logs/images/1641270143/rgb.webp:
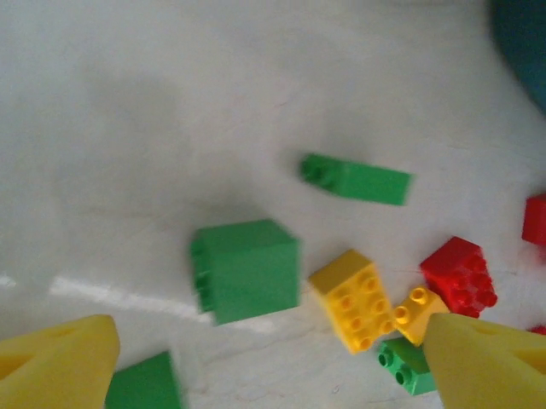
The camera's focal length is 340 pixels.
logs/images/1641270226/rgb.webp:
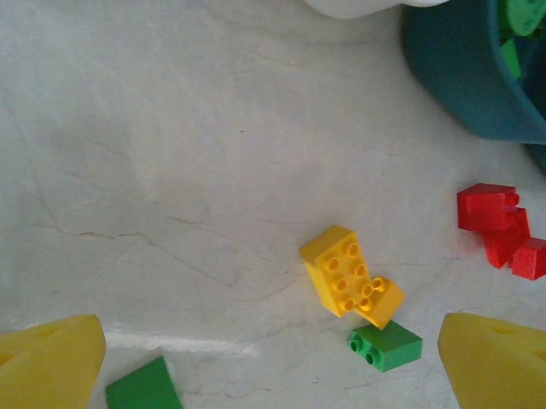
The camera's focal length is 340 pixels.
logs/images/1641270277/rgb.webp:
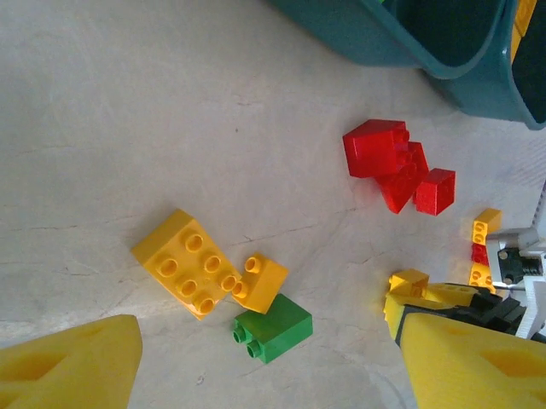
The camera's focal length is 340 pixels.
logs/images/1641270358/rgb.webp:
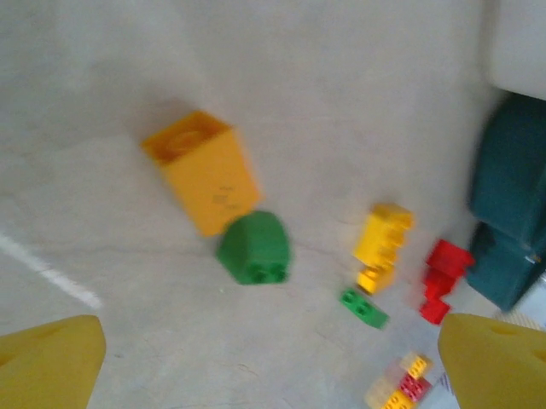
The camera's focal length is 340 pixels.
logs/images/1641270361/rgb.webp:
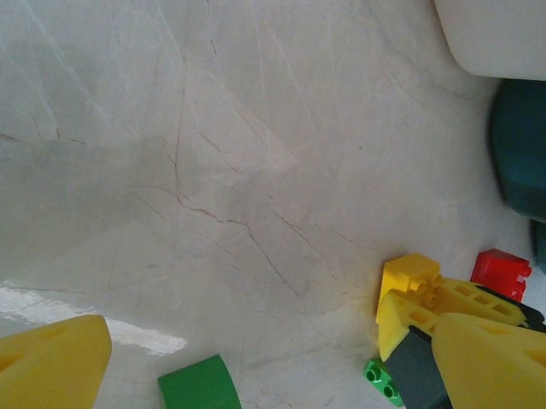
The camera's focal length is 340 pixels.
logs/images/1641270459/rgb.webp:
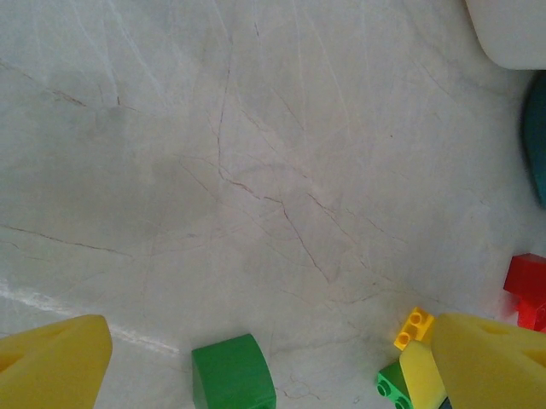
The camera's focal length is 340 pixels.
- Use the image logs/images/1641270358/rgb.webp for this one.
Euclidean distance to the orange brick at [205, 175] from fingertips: 64 mm.
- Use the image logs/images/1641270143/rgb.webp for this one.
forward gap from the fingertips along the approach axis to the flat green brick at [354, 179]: 62 mm.
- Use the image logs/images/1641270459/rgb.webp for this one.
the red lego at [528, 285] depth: 282 mm.
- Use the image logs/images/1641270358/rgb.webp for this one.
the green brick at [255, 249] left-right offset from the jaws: 7 mm left.
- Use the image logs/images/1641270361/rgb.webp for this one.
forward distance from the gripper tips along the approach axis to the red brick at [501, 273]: 165 mm.
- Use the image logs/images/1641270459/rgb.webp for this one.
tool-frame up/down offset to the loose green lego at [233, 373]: 64 mm down.
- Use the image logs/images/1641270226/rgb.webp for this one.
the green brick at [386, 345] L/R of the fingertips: Right.
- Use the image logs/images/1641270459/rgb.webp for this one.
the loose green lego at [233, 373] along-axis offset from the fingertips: 36 mm.
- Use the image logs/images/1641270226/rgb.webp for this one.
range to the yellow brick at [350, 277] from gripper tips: 127 mm.
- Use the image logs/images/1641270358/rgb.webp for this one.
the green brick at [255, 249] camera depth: 172 mm.
